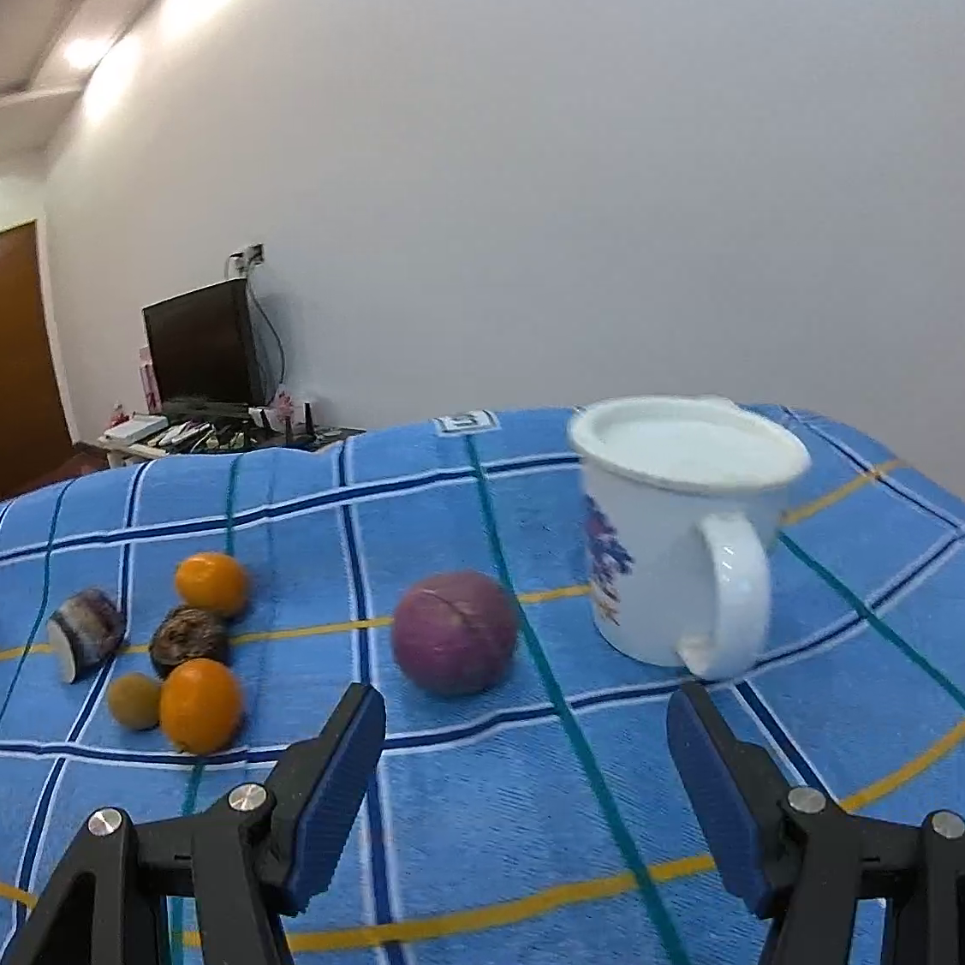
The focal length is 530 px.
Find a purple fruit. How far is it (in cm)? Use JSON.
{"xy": [457, 621], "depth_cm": 19.0}
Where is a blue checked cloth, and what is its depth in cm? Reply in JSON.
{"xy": [485, 930], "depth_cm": 12.5}
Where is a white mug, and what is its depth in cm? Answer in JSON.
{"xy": [686, 481], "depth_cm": 16.9}
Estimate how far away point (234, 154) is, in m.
1.236
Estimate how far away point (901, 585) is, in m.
0.212
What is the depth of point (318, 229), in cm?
126.5
